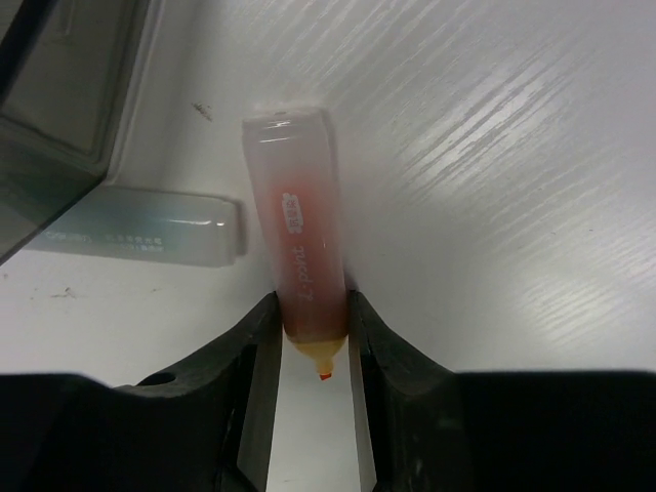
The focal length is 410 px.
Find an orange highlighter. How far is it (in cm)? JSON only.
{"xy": [288, 154], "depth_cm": 11.3}
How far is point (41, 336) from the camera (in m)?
0.168
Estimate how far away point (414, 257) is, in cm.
14.1
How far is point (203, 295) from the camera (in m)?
0.153
